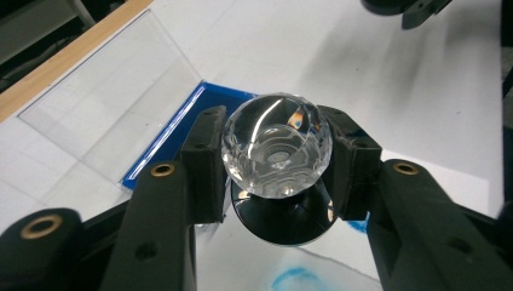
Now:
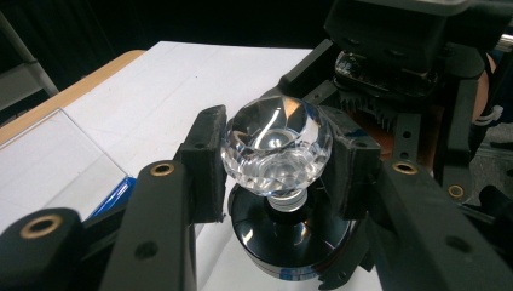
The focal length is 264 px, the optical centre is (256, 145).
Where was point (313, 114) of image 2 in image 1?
moved
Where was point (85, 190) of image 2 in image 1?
[163, 94]
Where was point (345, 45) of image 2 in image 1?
out of view
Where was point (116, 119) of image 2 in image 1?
[177, 34]
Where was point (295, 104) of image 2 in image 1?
moved
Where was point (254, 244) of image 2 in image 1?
moved
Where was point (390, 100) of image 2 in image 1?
out of view
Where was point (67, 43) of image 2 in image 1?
out of view
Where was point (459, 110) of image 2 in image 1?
out of view
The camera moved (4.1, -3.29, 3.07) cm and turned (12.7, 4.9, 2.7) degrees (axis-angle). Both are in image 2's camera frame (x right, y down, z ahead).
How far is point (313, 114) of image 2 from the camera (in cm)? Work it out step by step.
Same point in image 1: it moved, so can't triangulate
Estimated depth ≈ 8.9 cm
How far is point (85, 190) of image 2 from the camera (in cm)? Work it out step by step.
Same point in image 1: (163, 94)
Lens distortion: small
Without the rotation = (163, 94) rotated by (-12.7, -4.9, -2.7) degrees = (137, 157)
Disparity in x = 137 − 85 = 52 px
Pixels from centre = 137 − 256 = -119 px
Depth = (focal length × move right − pixels from centre × move ahead) ÷ disparity = (264 × 4.1 − (-119) × 3.07) ÷ 52 = (1082.4 − (-365.33)) ÷ 52 = 1447.73 ÷ 52 = 27.8 cm
